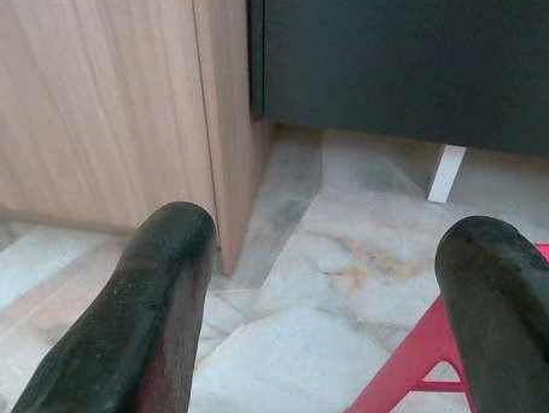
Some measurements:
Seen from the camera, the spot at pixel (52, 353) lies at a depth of 62 mm.
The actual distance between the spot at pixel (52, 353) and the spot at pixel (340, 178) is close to 1014 mm.
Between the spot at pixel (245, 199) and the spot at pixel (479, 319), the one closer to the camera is the spot at pixel (479, 319).
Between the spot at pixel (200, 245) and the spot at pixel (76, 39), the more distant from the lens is the spot at pixel (76, 39).
